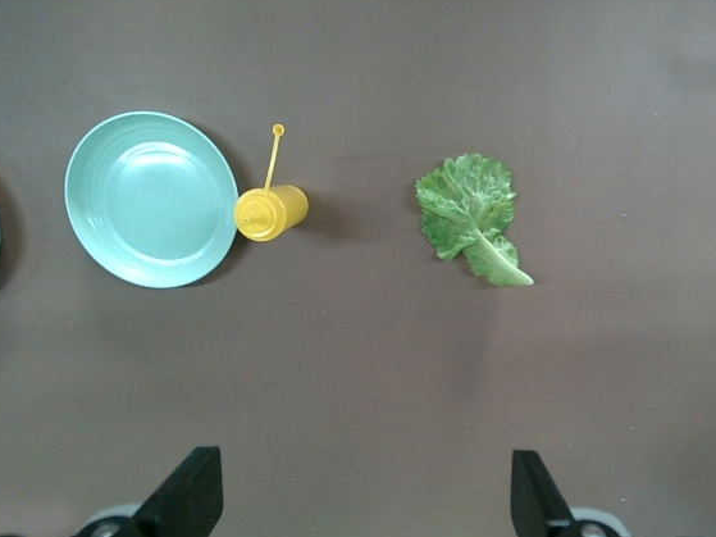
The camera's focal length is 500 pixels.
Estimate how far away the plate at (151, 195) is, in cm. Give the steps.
True span: about 19.8 cm
Edge pixels: (151, 112), (151, 286)
Apparent span = 286 - 112 = 174 px
Depth = focal length * true span / apparent span = 500 * 19.8 / 174 = 56.9 cm
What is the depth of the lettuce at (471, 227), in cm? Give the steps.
True span: about 13.9 cm
Edge pixels: (457, 157), (481, 275)
Apparent span = sqrt((481 - 457)^2 + (275 - 157)^2) = 120 px
Depth = focal length * true span / apparent span = 500 * 13.9 / 120 = 57.9 cm
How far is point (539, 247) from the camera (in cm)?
59.9
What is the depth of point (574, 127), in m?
0.569
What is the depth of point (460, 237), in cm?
57.6
